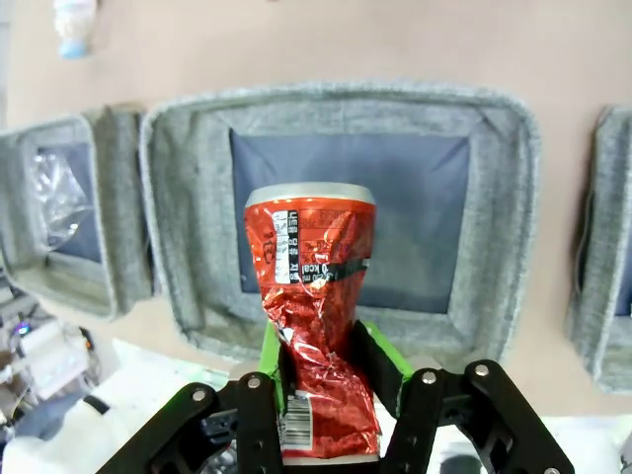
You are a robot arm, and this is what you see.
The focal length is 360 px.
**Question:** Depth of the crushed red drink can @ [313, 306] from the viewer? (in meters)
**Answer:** 0.118 m

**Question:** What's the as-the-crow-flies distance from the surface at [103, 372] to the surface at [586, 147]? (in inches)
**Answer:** 107.2 in

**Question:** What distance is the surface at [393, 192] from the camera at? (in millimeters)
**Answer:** 292 mm

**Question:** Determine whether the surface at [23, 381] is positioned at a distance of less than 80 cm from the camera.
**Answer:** Nope

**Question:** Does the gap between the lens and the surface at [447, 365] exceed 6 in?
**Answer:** Yep

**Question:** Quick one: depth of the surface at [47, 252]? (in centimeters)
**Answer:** 46.3 cm

